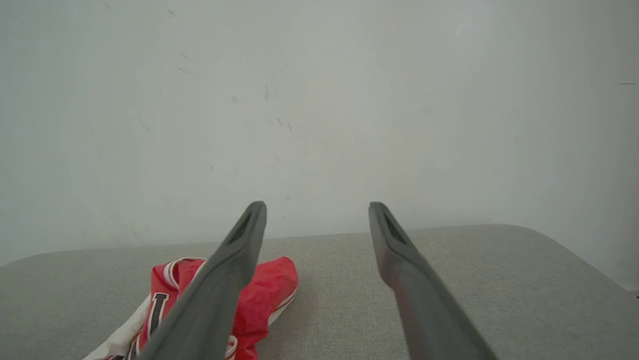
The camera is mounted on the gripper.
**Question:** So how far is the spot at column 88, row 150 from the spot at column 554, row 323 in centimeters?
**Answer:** Roughly 82.8 cm in a straight line.

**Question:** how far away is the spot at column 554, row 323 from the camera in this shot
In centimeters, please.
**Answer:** 25.8 cm, roughly.

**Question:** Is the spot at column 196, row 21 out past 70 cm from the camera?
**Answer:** No.

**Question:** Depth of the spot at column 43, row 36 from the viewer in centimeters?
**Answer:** 46.4 cm from the camera.

